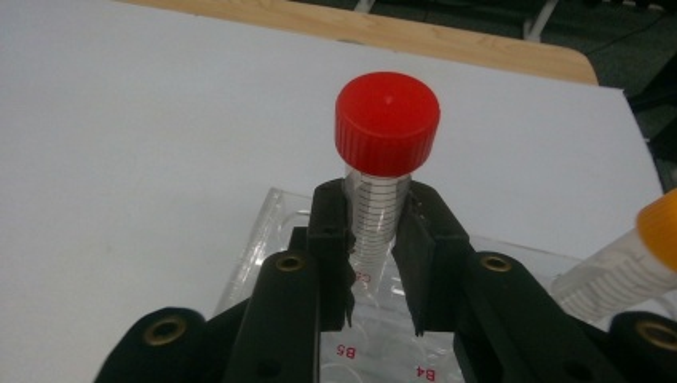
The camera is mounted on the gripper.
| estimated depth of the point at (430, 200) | 8.5 centimeters |
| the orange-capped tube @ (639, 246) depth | 8.6 centimeters |
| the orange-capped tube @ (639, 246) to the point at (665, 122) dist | 154.1 centimeters |
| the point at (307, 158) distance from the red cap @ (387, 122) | 18.7 centimeters |
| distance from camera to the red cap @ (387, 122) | 5.4 centimeters |
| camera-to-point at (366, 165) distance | 5.9 centimeters |
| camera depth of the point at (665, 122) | 118.6 centimeters |
